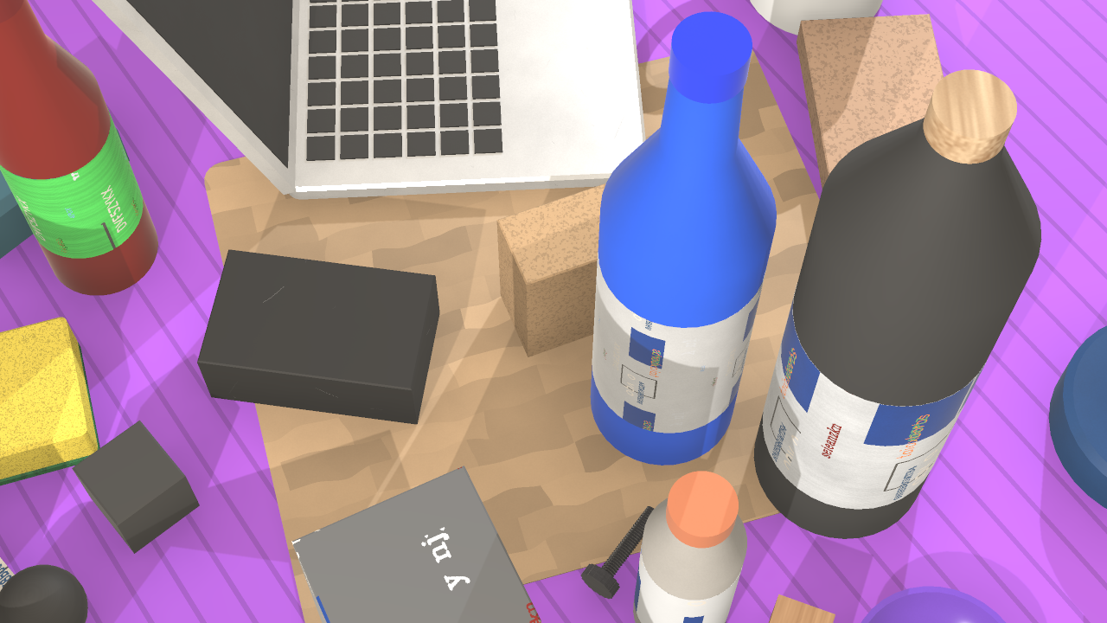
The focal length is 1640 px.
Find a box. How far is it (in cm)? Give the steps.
Pixel: (321, 337)
Edge pixels: (208, 321), (431, 350)
Size in the image = √((431 − 208)² + (350 − 321)²) = 225 px
Physical size ≈ 11.5 cm
Distance from the camera = focal length × physical size ÷ size in the image = 1640 × 11.5 ÷ 225 = 83.8 cm
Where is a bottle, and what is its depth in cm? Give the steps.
Pixel: (691, 554)
Edge pixels: (641, 542), (743, 557)
Size in the image = √((743 − 641)² + (557 − 542)²) = 103 px
Physical size ≈ 4.5 cm
Distance from the camera = focal length × physical size ÷ size in the image = 1640 × 4.5 ÷ 103 = 71.7 cm
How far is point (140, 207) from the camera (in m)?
0.877
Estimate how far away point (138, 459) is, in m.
0.811
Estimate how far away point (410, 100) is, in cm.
94.9
